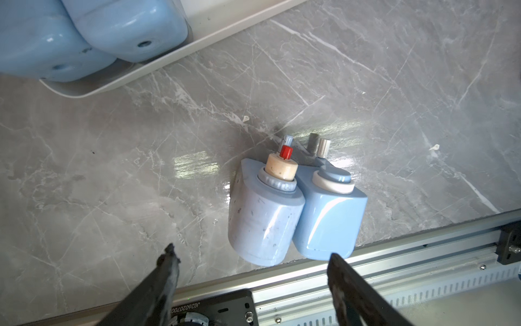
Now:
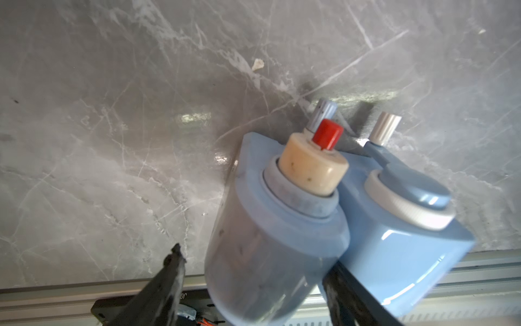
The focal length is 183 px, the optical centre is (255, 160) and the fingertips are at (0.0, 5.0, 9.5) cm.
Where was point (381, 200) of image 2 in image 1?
[318, 183]
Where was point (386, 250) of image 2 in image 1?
[321, 204]
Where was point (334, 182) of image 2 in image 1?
[292, 174]
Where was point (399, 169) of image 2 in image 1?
[327, 167]
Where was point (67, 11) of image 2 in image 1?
[137, 100]
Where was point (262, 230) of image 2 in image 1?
[262, 198]
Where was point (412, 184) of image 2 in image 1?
[333, 173]
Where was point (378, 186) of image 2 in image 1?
[317, 177]
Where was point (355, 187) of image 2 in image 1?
[307, 181]
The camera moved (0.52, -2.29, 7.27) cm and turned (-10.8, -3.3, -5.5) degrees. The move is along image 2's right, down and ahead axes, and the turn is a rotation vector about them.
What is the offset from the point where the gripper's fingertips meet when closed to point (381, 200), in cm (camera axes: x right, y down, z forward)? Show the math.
Match in image 1: (318, 183)
Lens distortion: small
Corrected for the turn = (318, 183) rotated by (10.8, 3.3, 5.5) degrees = (329, 155)
Parallax in x = 329 - 381 = -52 px
Pixels from centre = 329 - 255 = 74 px
Depth = (focal length × move right - pixels from centre × move ahead) / parallax = (183 × 0.52 - 74 × 7.27) / (-52) = (95.16 - 537.98) / (-52) = -442.82 / (-52) = 8.5 cm
Right of the camera ≈ 5.9 cm
Down from the camera ≈ 1.7 cm
Offset = (right, down, depth) - fingertips = (5.9, 1.7, 8.5) - (0.0, 5.0, 9.5) = (5.9, -3.3, -1.0) cm
Is that point where the fingertips would close? no
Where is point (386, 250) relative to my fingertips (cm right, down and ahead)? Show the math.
Match in image 1: (321, 204)
Lens distortion: small
Corrected for the turn = (321, 204) rotated by (10.8, 3.3, 5.5) degrees = (328, 176)
Parallax in y = 176 - 250 = -74 px
Pixels from centre = 176 - 160 = 16 px
Depth = (focal length × move down - pixels from centre × move ahead) / parallax = (183 × (-2.29) - 16 × 7.27) / (-74) = (-419.07 - 116.32) / (-74) = -535.39 / (-74) = 7.2 cm
Right of the camera ≈ 5.2 cm
Down from the camera ≈ 3.3 cm
Offset = (right, down, depth) - fingertips = (5.2, 3.3, 7.2) - (0.0, 5.0, 9.5) = (5.2, -1.7, -2.3) cm
Is that point where the fingertips would close? no
